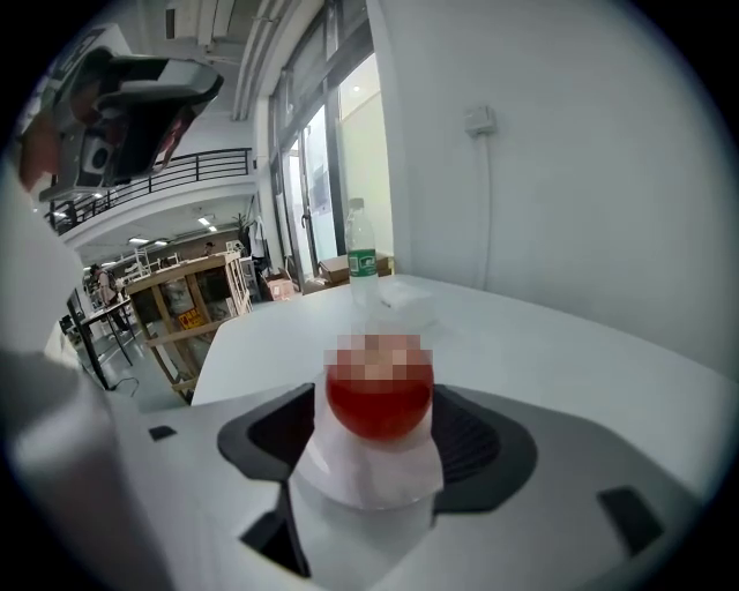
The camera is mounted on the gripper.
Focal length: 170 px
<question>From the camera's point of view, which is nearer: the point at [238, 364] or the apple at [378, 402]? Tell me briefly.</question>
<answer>Should be the apple at [378, 402].</answer>
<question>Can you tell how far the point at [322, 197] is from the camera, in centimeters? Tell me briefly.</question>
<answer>168.1cm.</answer>
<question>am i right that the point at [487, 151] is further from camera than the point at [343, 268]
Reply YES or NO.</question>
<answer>NO.</answer>
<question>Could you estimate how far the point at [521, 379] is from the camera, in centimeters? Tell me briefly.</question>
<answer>Looks like 15.1cm.</answer>
